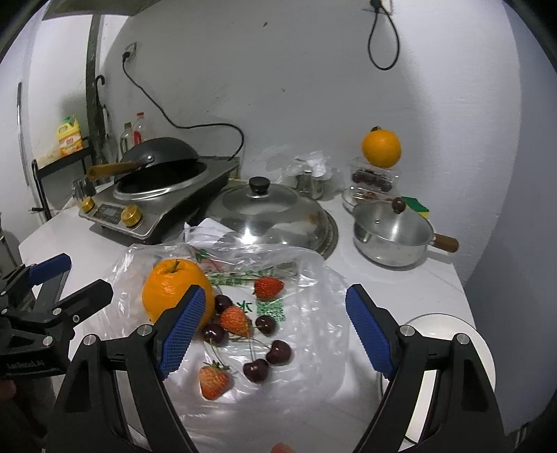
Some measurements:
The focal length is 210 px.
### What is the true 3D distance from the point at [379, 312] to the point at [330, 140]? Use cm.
Roughly 58.5 cm in a straight line.

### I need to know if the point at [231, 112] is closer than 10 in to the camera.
No

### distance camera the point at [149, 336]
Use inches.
Roughly 2.6 in.

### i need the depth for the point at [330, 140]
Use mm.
The depth is 576 mm.

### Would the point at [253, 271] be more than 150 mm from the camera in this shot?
Yes

